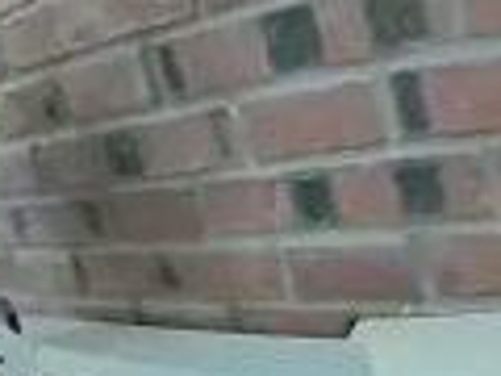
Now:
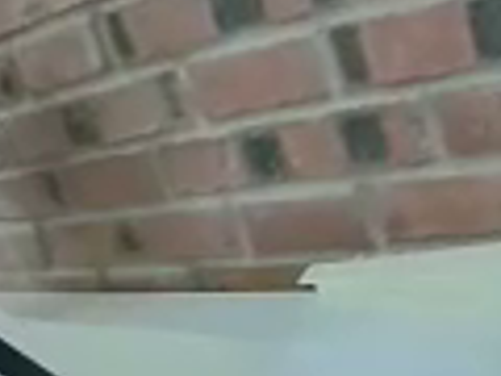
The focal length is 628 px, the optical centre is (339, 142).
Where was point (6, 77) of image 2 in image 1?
[50, 102]
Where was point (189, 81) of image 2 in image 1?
[240, 119]
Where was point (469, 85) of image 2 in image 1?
out of view
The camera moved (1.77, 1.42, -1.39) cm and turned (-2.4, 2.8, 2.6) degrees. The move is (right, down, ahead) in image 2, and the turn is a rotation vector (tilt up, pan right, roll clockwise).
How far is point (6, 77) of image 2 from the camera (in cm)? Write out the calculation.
In image 1: (50, 102)
Lens distortion: too large to triangulate
Estimated depth ≈ 54.5 cm
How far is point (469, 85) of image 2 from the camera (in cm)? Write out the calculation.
In image 1: out of view, so can't triangulate
Estimated depth ≈ 39.6 cm
